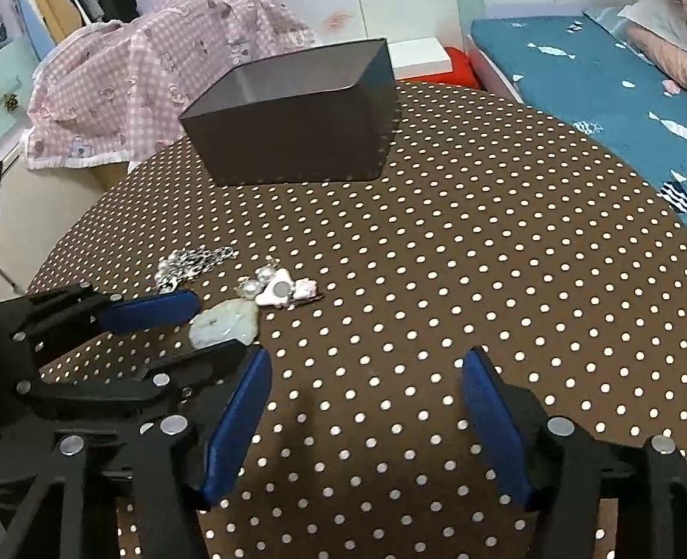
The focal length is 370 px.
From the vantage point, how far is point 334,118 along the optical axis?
0.208 m

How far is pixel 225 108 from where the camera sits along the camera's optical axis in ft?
0.726

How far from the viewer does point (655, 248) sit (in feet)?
0.489

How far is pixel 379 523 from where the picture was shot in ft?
0.393

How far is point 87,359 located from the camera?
8.35 inches

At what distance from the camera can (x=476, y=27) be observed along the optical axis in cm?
109.8

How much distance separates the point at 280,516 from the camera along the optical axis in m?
0.130

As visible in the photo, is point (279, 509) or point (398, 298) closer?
point (279, 509)

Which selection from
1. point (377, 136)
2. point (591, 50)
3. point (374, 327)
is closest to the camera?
point (374, 327)

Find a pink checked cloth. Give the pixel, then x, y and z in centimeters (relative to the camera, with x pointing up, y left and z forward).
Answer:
[153, 62], at (46.4, 42.6, 64.7)

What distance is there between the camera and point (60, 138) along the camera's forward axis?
779 millimetres

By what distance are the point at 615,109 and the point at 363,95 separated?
825mm

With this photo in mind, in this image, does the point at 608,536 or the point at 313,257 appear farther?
the point at 313,257

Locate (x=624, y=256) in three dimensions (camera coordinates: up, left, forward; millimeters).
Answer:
(10, -144, 153)

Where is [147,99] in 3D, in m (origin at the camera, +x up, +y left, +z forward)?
(0.391, 0.446, 0.685)

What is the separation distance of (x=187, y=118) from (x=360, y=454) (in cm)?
24.1

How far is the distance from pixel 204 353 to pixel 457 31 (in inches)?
60.48

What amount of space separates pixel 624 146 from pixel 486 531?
784mm

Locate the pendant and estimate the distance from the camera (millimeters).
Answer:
(223,324), 189 millimeters
